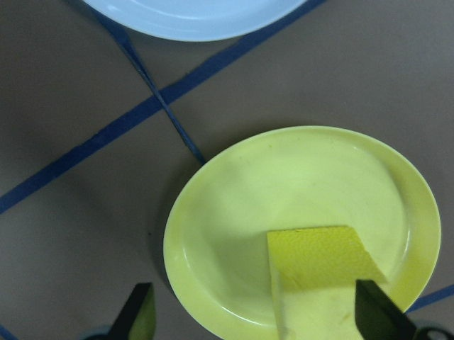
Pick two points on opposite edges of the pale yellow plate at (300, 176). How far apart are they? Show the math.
Real size ≈ 19.6 cm
Edge pixels: (165, 260), (433, 197)
Size in the image = √((433 − 165)² + (260 − 197)²) = 275 px
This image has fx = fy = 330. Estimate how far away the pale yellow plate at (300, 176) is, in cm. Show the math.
Depth = focal length × real size ÷ size in the image = 330 × 19.6 ÷ 275 = 23.5 cm
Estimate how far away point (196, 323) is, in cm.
28.7
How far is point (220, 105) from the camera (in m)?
0.219
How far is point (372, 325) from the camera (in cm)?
12.8
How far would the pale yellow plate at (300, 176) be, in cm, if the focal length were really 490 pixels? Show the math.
Depth = focal length × real size ÷ size in the image = 490 × 19.6 ÷ 275 = 34.9 cm
